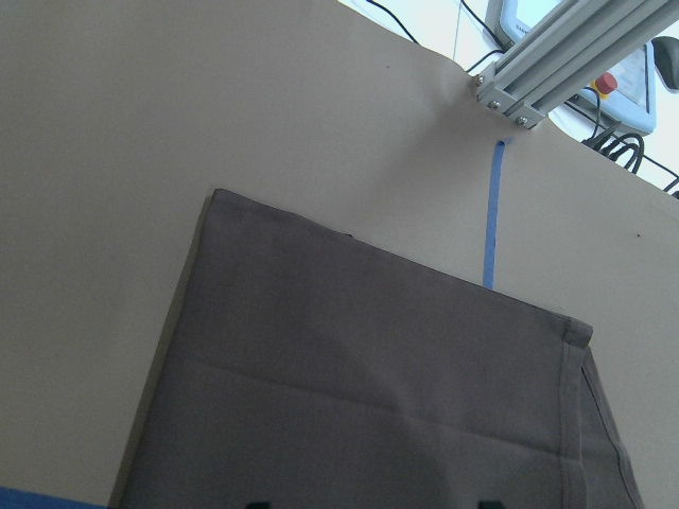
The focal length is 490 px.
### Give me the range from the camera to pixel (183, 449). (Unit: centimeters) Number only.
25.6

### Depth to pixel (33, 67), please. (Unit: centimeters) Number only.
28.9

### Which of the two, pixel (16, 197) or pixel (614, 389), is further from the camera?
pixel (614, 389)

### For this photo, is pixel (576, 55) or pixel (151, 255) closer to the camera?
pixel (151, 255)

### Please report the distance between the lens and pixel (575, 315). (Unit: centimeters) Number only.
42.2

